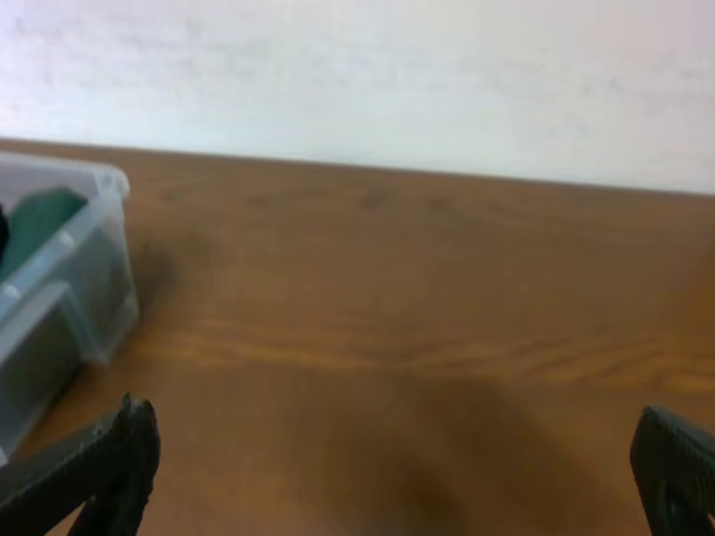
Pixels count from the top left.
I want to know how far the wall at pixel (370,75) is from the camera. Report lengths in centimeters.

60.5 cm.

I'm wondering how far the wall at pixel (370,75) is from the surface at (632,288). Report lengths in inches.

15.7 in.

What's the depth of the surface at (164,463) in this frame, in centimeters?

34.9 cm.

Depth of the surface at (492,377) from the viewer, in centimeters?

41.0 cm.

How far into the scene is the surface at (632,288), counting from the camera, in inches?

19.8 in.

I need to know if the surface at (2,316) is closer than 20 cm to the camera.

No.

